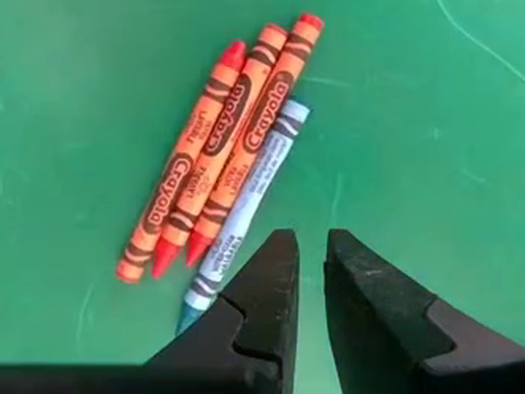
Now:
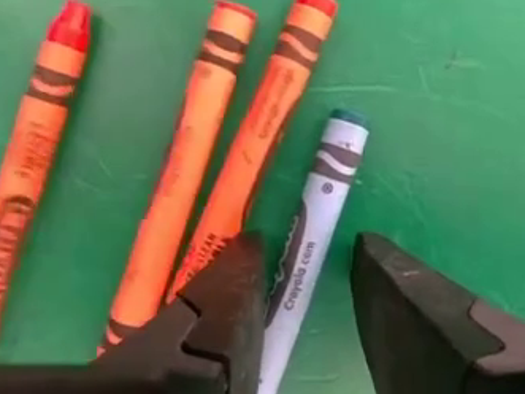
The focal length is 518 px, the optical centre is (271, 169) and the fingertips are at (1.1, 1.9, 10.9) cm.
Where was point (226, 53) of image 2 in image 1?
[270, 55]
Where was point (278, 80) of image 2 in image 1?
[290, 72]
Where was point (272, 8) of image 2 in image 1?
[284, 21]
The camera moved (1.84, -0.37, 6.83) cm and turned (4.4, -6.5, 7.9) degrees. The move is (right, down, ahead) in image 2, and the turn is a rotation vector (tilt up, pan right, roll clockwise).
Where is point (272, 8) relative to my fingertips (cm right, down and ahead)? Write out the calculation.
Match in image 1: (284, 21)
Lens distortion: small
Corrected for the turn = (284, 21) rotated by (-4.4, 6.5, -7.9) degrees = (325, 58)
Parallax in x = 325 - 272 = 53 px
Pixels from centre = 325 - 271 = 54 px
Depth = (focal length * move right - pixels from centre * move ahead) / parallax = (518 * 1.84 - 54 * 6.83) / 53 = (953.12 - 368.82) / 53 = 584.3 / 53 = 11.0 cm
Right of the camera = (x - centre x) * depth / focal length = (272 - 271) * 11.0 / 518 = 0.0 cm
Down from the camera = (y - centre y) * depth / focal length = (8 - 169) * 11.0 / 518 = -3.4 cm
From the fingertips = (right, down, depth) - fingertips = (0.0, -3.4, 11.0) - (1.1, 1.9, 10.9) = (-1.1, -5.3, 0.1) cm
If I closed now, would that point be between the fingertips? no
